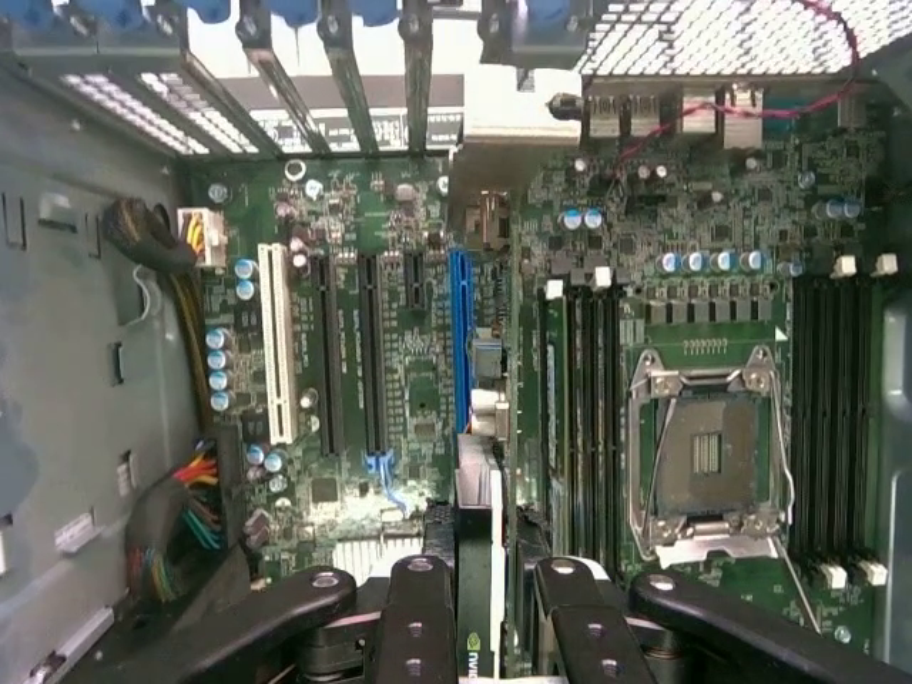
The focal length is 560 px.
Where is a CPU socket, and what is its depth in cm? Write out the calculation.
Location: (710, 490)
Endpoints: (707, 368), (711, 551)
Size in the image = sqrt((711 - 707)^2 + (551 - 368)^2) = 183 px
Real size: about 8.7 cm
Distance = focal length * real size / size in the image = 560 * 8.7 / 183 = 26.6 cm
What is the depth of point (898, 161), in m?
0.259
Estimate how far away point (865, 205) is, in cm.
26.6
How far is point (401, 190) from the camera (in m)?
0.249
